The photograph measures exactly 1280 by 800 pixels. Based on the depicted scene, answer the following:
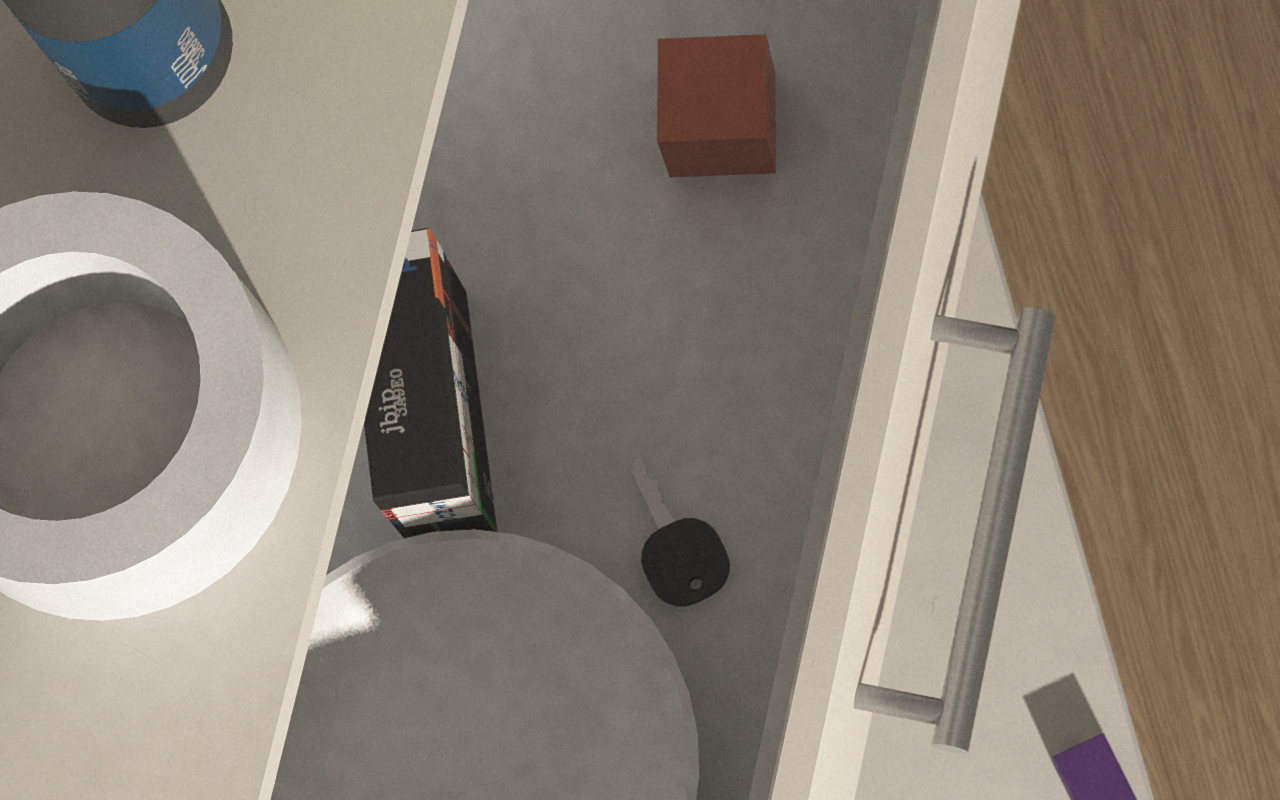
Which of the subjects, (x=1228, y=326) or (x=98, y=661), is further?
(x=1228, y=326)

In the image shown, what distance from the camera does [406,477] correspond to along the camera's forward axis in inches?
41.53

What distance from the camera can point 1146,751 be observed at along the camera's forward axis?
2.311 metres

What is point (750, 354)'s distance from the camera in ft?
3.689

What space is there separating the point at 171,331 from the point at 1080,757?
0.490 m

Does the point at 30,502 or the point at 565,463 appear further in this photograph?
the point at 565,463

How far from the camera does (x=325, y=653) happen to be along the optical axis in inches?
43.26

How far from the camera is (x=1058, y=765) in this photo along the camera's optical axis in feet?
4.441

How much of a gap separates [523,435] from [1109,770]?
0.340 m

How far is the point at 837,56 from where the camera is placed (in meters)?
1.147

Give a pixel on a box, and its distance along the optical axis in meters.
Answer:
[429, 405], 1.060 meters

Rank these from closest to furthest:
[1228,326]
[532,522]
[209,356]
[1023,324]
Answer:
1. [209,356]
2. [1023,324]
3. [532,522]
4. [1228,326]

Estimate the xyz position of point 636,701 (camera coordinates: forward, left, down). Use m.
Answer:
(1.084, 0.001, 0.093)

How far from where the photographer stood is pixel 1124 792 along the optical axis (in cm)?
134.8

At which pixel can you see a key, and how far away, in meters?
(679, 551), 1.106 meters

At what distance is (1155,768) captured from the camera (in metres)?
2.307

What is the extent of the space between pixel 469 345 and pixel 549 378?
1.11 inches

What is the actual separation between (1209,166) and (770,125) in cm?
133.8

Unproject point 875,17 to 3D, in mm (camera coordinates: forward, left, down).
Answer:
(1149, -77, -126)
